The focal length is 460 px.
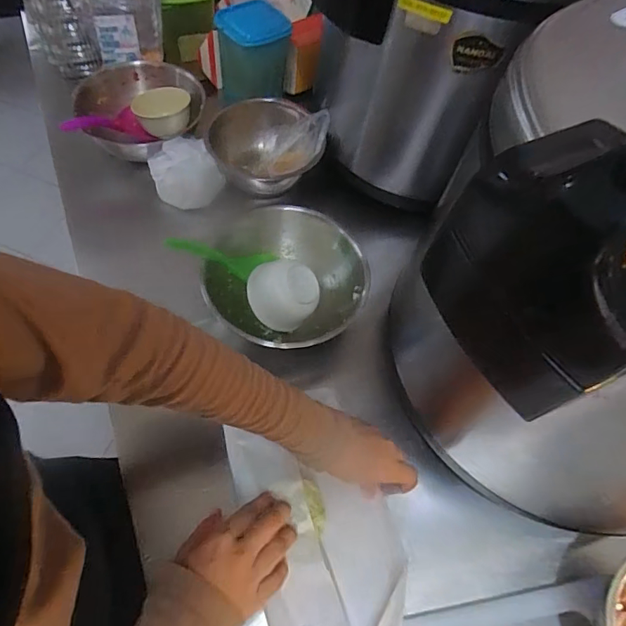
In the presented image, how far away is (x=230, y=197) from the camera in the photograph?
0.680 metres

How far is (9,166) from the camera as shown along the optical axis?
183.1cm

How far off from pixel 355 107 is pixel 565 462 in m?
0.522

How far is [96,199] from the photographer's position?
2.549 ft

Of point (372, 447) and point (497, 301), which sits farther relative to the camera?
point (372, 447)

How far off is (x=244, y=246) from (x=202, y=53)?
1.258 feet

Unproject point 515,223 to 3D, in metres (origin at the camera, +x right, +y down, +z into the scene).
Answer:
(0.121, -0.055, 0.281)

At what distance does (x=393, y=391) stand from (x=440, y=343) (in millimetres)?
120

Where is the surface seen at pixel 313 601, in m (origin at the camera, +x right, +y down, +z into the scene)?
(-0.001, 0.245, 0.410)

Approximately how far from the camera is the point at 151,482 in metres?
0.650

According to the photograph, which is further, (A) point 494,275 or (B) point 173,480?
(B) point 173,480

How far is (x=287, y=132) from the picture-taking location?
618 mm

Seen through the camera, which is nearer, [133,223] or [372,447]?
[372,447]

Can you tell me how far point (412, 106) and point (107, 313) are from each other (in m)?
0.488

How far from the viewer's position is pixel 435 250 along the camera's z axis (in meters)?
0.319

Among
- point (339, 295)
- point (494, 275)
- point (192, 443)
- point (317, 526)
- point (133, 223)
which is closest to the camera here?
point (494, 275)

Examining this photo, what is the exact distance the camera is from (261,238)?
2.022ft

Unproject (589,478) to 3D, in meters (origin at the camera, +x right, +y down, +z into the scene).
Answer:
(0.231, 0.137, 0.414)

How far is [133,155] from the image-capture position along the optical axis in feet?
2.107

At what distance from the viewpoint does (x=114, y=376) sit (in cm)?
33.7

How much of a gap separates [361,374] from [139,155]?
0.449 meters

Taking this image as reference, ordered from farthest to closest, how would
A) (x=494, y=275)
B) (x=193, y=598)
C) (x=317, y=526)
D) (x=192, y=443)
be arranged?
1. (x=192, y=443)
2. (x=317, y=526)
3. (x=193, y=598)
4. (x=494, y=275)

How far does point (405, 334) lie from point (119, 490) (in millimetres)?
374
